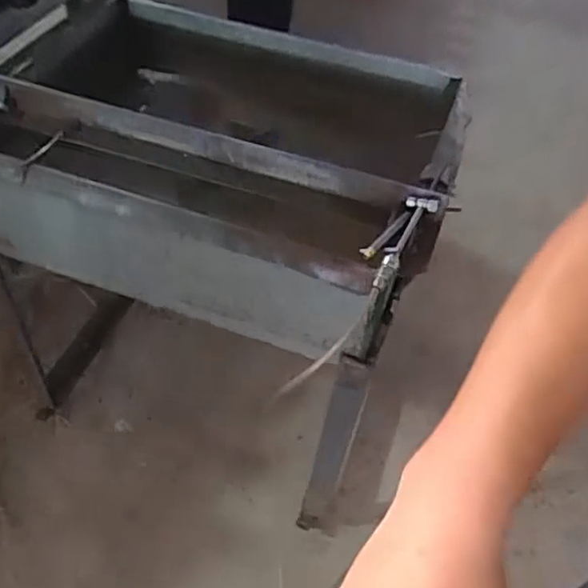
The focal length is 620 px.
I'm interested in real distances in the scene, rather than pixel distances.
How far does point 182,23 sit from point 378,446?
1091 millimetres

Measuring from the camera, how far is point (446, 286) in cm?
189.6

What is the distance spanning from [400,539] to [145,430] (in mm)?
1325

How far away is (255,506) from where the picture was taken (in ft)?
4.565

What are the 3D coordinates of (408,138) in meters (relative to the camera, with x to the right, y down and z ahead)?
(0.229, -0.311, 1.291)

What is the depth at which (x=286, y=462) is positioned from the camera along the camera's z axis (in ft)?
4.783

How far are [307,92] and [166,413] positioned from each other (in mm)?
856

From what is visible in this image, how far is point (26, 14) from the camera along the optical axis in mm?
1188

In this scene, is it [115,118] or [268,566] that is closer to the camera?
[115,118]

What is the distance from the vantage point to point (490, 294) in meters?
1.877

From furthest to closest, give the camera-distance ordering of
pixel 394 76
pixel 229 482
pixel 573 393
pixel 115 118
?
pixel 229 482, pixel 394 76, pixel 115 118, pixel 573 393

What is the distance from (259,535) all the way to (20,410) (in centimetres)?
67.2

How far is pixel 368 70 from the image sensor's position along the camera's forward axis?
1164 mm

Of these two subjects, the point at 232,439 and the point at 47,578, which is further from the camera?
the point at 232,439

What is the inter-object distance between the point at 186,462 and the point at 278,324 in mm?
663

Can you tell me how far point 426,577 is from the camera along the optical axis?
29.4cm

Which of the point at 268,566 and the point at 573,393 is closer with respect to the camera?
the point at 573,393

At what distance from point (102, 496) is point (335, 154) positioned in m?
0.923

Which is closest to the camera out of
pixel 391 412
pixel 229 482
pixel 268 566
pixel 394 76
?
pixel 394 76

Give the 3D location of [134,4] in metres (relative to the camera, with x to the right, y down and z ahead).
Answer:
(-0.325, -0.583, 1.282)

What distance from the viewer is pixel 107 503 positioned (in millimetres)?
1370

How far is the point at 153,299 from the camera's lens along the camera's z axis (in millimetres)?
1007

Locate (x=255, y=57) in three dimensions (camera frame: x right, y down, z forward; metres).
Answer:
(-0.080, -0.478, 1.292)
